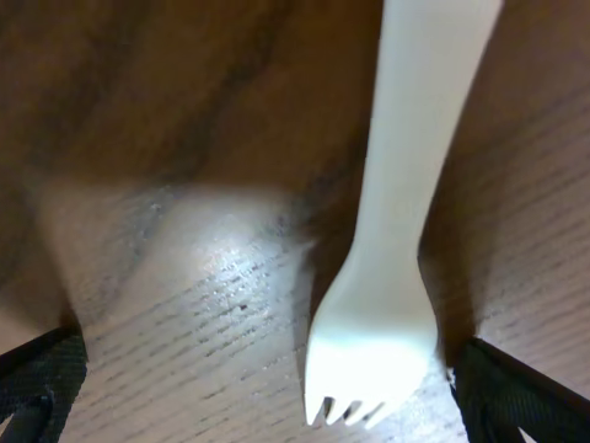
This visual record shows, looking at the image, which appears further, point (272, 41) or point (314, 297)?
point (314, 297)

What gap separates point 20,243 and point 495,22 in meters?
0.098

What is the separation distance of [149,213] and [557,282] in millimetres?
89

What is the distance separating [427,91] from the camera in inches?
2.68

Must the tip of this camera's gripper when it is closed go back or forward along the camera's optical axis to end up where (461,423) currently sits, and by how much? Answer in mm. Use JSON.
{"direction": "forward", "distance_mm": 19}

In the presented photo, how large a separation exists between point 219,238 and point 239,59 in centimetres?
3.5

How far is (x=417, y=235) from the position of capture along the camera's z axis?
8.1cm

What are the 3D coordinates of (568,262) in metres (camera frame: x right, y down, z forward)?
(0.058, 0.009, 0.089)

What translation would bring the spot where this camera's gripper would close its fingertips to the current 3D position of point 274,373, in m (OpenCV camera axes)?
(0.002, 0.004, 0.007)

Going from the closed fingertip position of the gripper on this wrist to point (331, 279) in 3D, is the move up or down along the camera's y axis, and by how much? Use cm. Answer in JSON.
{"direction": "up", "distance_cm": 2.2}

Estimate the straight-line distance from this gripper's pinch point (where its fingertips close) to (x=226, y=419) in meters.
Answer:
0.028

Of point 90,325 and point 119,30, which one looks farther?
point 90,325

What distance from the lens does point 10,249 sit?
8.0cm

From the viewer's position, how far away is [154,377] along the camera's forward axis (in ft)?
0.329

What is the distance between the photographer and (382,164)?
73 mm

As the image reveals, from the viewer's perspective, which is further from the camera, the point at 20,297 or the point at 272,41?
the point at 20,297

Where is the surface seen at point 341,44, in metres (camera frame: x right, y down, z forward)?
(0.007, -0.029, 0.066)

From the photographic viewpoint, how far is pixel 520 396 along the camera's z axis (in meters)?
0.075

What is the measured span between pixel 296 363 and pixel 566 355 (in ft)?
0.216

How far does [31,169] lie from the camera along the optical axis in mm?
73

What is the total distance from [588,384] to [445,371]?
0.038 metres

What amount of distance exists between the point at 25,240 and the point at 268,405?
7.3 centimetres

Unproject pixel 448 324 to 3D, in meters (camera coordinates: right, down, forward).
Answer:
(0.035, 0.024, 0.096)

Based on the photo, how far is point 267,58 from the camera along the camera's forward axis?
0.217 ft

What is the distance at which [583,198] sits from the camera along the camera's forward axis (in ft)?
0.268
